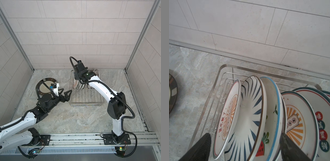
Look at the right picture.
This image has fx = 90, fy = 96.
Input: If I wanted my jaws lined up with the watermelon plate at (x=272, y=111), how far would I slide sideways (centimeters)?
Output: right 5.1 cm
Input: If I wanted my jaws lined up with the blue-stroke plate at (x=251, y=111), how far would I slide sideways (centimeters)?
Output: right 2.0 cm
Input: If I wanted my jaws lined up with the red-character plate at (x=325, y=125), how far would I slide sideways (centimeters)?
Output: right 15.6 cm
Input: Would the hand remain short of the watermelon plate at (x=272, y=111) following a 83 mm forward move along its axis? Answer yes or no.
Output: no
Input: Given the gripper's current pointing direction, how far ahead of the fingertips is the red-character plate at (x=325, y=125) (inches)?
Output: 2.2 in
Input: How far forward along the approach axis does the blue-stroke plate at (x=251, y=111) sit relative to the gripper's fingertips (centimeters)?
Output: 8.9 cm
